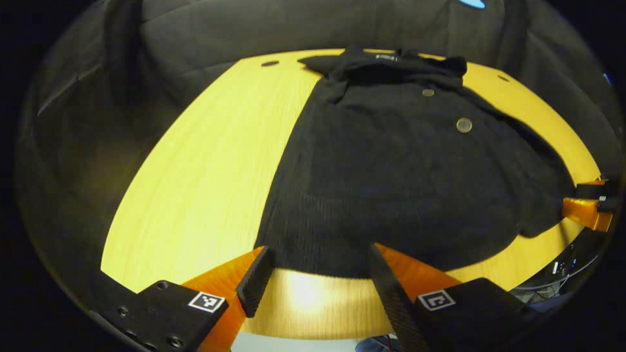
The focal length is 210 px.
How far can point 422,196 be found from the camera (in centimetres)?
15.7

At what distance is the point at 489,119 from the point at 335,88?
0.861 ft

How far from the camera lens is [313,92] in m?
0.30

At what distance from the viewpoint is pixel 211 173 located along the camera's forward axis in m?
0.20

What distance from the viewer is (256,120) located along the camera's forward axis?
0.27 m

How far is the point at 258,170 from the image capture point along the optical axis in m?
0.20

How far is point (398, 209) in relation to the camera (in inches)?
6.01

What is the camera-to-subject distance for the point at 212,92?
368 millimetres

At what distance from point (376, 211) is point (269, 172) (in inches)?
4.32

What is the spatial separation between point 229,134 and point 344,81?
0.20 metres

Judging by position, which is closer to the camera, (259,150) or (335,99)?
(259,150)

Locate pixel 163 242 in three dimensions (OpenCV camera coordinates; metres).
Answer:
(-0.146, 0.076, 0.148)

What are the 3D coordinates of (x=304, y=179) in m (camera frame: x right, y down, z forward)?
(-0.007, 0.004, 0.184)

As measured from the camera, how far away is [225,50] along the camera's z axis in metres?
0.53

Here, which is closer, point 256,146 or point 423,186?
point 423,186

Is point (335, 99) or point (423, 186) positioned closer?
point (423, 186)

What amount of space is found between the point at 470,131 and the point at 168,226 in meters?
0.38

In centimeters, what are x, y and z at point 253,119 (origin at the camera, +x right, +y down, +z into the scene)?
(-8.6, -9.0, 26.8)

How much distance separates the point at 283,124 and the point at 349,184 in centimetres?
13.2

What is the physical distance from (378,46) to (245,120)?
61.7 cm

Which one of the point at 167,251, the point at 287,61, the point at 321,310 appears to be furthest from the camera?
the point at 287,61

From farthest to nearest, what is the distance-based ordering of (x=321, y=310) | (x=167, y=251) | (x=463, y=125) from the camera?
1. (x=463, y=125)
2. (x=167, y=251)
3. (x=321, y=310)

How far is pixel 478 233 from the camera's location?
12.2 cm
